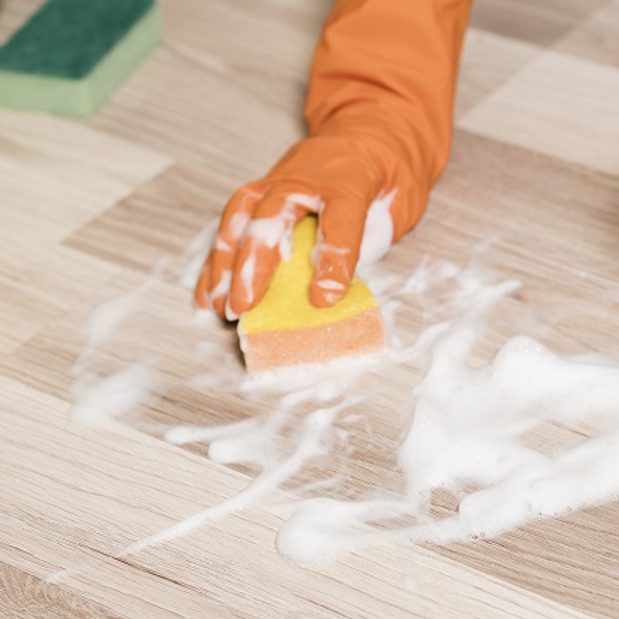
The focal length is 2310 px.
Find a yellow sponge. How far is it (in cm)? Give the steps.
Position in the image: (307, 322)
Edges: (240, 325), (376, 307)
Span in pixels = √((376 − 240)² + (325 − 307)²) = 137 px
Actual span ≈ 6.8 cm
Depth = focal length × actual span / span in pixels = 2310 × 6.8 / 137 = 114.7 cm
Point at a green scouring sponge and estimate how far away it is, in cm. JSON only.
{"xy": [74, 51], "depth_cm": 135.7}
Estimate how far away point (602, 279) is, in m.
1.214
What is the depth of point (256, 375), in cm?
115.4
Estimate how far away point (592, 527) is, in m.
1.072
